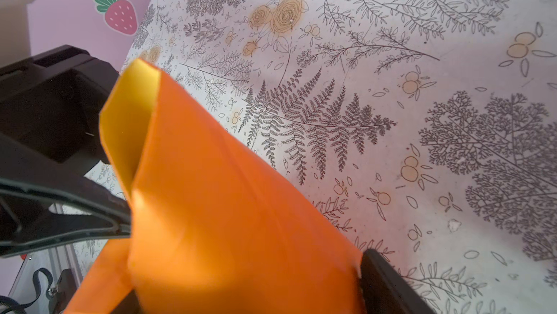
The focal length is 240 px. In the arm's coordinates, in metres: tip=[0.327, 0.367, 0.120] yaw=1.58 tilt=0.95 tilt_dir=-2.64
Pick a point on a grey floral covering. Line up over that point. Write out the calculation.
Grey floral covering: at (403, 52)
Spot straight below the gripper: (354, 245)
Offset right in the image ≈ 0.053 m
Offset up in the image ≈ 0.134 m
Image right, in the arm's axes = (cos(yaw), sin(yaw)) = (cos(1.58), sin(1.58)) = (-0.009, 1.000)
Image up, in the arm's axes = (-sin(yaw), cos(yaw)) = (-1.000, -0.009)
Move = offset right · image right + offset up · image up = 0.053 · (-0.009, 1.000) + 0.134 · (-1.000, -0.009) = (-0.134, 0.052) m
Goal = tip + move = (0.327, 0.367) + (-0.134, 0.052) = (0.193, 0.419) m
Length of the move = √((-0.134)² + 0.052²) = 0.144 m
Lined up before moving (within 0.02 m)? 0.144 ≥ 0.02, so no
